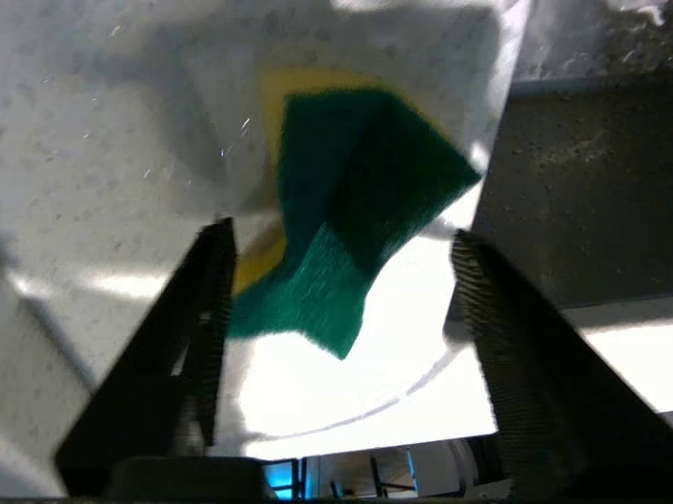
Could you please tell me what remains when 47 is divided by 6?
Dividing 47 by 6 leaves a remainder of 5.
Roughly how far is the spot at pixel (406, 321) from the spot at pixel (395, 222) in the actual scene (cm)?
8.3 centimetres
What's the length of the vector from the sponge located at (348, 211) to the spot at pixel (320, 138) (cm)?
2.2 centimetres
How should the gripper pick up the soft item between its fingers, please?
Close the fingers gently around its sides and lift it slowly.
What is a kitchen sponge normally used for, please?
Scrubbing and wiping things clean.
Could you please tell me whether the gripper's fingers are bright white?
No, they're black.
